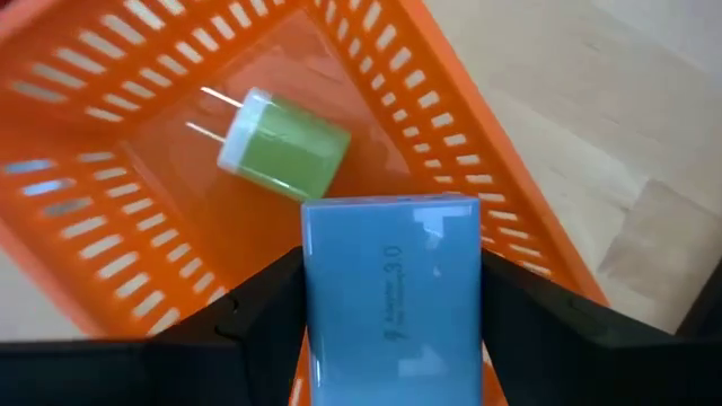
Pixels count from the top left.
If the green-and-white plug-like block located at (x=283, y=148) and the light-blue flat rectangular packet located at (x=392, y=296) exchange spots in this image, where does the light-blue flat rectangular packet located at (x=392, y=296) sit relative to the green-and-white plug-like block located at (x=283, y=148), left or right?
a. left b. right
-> a.
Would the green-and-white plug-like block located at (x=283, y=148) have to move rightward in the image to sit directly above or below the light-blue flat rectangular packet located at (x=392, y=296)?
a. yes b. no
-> a.
